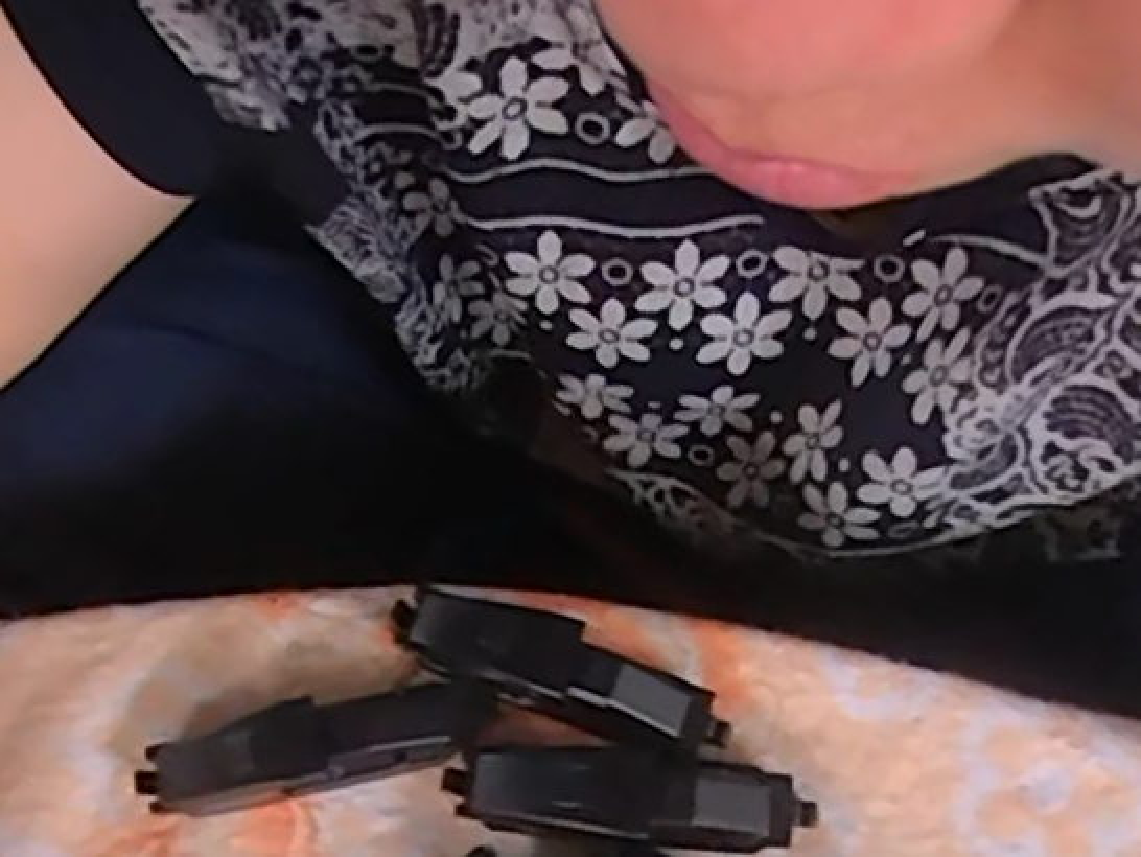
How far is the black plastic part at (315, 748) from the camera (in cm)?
27.4
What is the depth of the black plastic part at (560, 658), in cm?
27.5
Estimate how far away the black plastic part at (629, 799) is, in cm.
26.4
